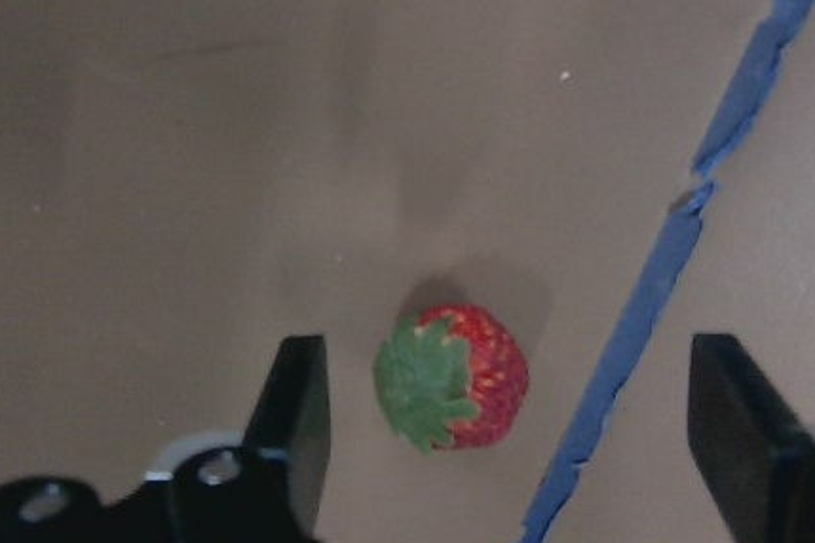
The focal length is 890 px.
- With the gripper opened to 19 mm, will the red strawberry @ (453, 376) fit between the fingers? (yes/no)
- No
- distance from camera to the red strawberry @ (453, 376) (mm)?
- Approximately 187 mm
